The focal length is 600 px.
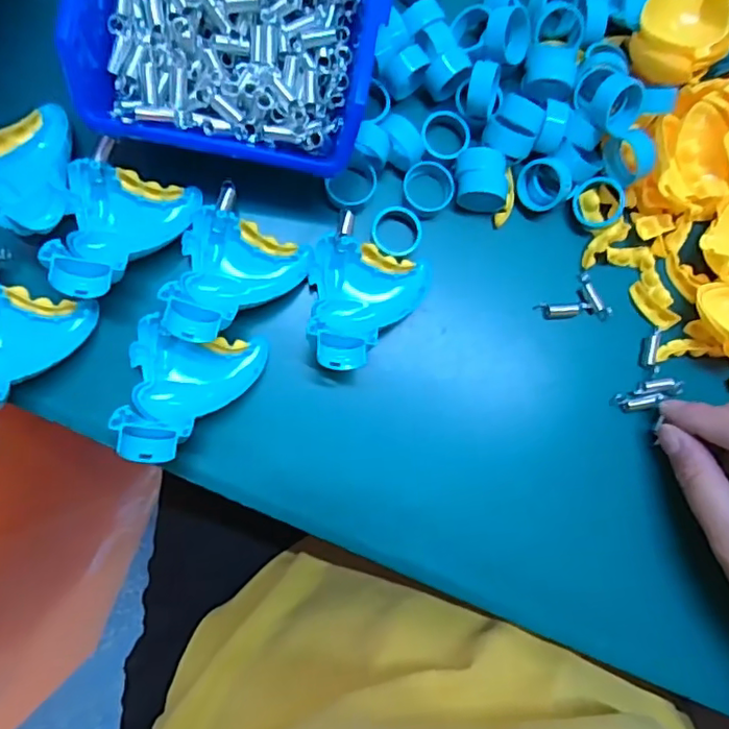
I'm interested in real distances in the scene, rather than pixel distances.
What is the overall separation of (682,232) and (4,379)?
33.7 centimetres

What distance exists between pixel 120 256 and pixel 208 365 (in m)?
0.06

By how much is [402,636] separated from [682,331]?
22.0 cm

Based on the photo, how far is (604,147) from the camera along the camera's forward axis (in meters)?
0.31

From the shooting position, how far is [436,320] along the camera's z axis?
30.7 cm

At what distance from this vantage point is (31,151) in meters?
0.30

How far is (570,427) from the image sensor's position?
1.022 ft

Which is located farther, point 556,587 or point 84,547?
point 84,547

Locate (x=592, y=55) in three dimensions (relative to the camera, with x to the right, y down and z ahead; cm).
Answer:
(11.7, -15.8, 30.7)

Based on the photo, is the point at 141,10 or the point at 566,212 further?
the point at 566,212

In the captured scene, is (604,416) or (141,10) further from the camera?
(604,416)

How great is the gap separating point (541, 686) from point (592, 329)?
0.600 feet

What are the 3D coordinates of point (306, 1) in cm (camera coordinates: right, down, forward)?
(-2.6, -16.3, 27.7)

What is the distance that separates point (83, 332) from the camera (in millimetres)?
291

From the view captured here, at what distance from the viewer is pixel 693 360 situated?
31.1 centimetres

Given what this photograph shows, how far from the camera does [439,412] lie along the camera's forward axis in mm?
312

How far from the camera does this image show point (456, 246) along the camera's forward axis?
311 millimetres

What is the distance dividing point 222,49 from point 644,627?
0.35 meters

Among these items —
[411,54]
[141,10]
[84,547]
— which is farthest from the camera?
[84,547]

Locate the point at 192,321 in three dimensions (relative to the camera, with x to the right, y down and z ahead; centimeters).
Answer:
(-7.5, -1.9, 27.0)

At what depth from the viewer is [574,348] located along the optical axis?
31.1cm

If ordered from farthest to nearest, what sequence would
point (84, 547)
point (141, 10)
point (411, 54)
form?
point (84, 547)
point (411, 54)
point (141, 10)

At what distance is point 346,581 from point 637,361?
0.690 ft
